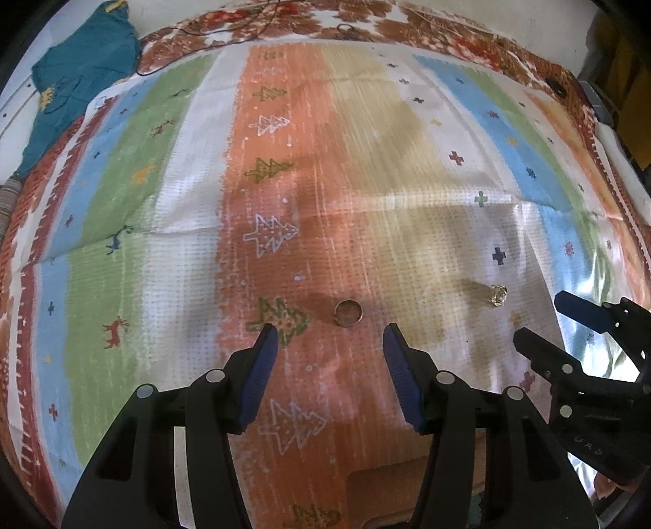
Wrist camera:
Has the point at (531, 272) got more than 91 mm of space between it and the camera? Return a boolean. True
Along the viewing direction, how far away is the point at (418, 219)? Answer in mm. About 194 mm
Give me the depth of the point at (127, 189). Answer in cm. About 18.8 cm
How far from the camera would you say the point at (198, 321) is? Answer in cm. About 15.3 cm
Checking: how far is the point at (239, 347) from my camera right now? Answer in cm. About 15.1 cm
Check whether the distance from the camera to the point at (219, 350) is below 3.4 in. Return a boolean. False
